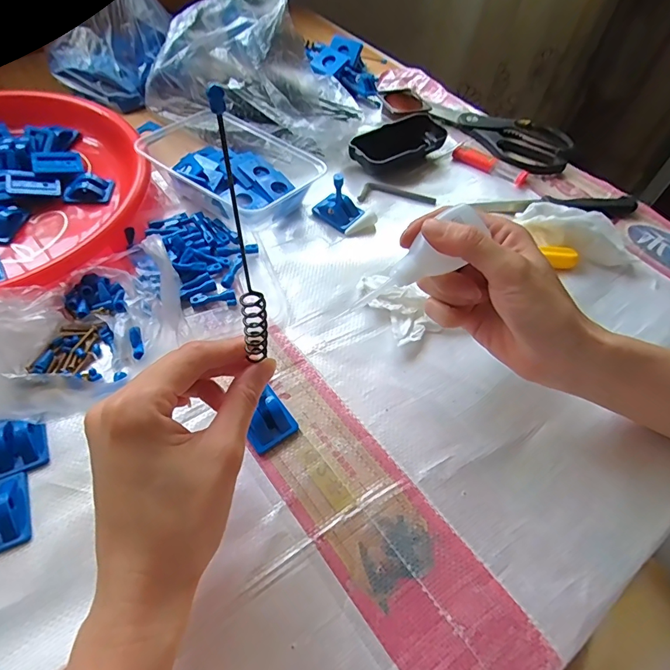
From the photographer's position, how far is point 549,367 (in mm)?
284

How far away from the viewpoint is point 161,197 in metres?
0.446

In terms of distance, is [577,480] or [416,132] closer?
[577,480]

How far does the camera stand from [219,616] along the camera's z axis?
242 mm

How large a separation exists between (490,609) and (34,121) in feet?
2.021

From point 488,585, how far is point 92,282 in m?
0.356

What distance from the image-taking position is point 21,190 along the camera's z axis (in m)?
0.402

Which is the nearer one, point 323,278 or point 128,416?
point 128,416

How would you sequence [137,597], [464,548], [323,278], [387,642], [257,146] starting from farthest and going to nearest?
[257,146] > [323,278] > [464,548] > [387,642] > [137,597]

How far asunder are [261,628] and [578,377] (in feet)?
0.772

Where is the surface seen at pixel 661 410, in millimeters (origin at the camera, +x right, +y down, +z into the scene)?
(203, 47, 292)

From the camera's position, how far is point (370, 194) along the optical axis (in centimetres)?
46.5

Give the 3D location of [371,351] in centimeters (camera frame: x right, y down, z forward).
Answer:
(2.8, 1.3, 35.8)

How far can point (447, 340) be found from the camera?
0.367m

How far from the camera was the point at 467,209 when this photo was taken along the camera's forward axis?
286 millimetres

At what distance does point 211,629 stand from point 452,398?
0.216m

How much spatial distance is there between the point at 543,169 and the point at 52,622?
23.10 inches

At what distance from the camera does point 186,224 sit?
41.1 cm

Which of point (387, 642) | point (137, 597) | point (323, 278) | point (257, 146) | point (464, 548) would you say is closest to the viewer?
point (137, 597)

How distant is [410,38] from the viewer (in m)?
1.108

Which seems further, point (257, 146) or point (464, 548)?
point (257, 146)

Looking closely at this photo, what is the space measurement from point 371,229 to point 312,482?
259 mm

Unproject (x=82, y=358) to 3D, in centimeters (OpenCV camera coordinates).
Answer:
(-19.4, 1.8, 32.9)
